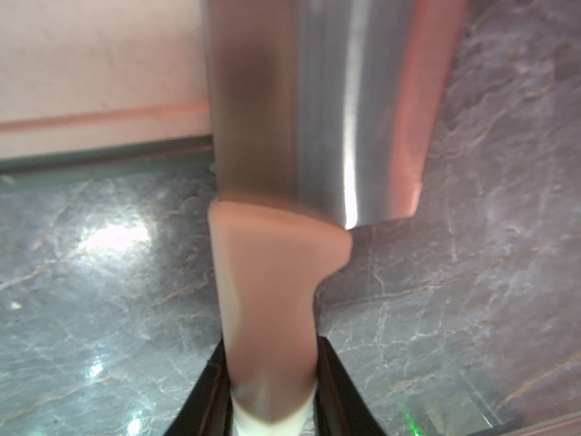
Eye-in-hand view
Question: How far is the spot at pixel column 402, row 374 to the board at pixel column 59, row 76?
Answer: 174 millimetres.

Question: How much distance separates the camera from the board at pixel column 59, row 76?
Answer: 42 millimetres.

Question: Quick one: depth of the spot at pixel column 321, row 404?
Answer: 82 millimetres.

Question: The spot at pixel column 174, row 210 — depth?
Answer: 65 millimetres.

Question: Relative to the camera, is the spot at pixel column 29, row 284 farther off than the spot at pixel column 402, row 374? True or false?
Answer: False.

Question: Quick one: depth of the spot at pixel column 509, row 233?
Answer: 102 millimetres.

Question: How far away from the viewer does the spot at pixel column 93, row 294 sit?
Answer: 71 millimetres.

